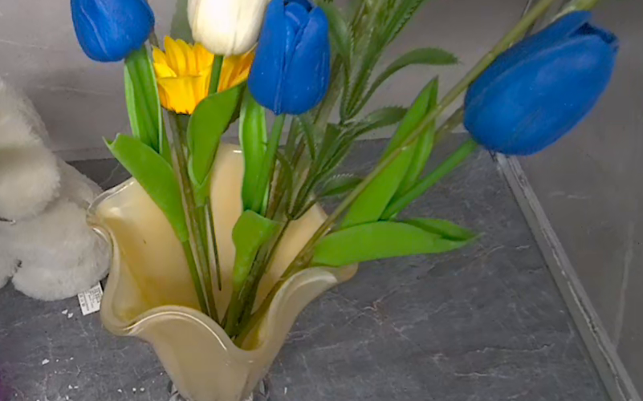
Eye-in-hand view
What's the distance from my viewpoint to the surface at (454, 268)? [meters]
Its depth is about 0.593 meters.
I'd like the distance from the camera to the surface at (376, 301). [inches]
The depth is 21.8 inches.
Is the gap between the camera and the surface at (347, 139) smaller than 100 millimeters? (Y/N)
N
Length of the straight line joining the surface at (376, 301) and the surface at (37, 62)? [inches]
Around 17.1 inches, point to point.
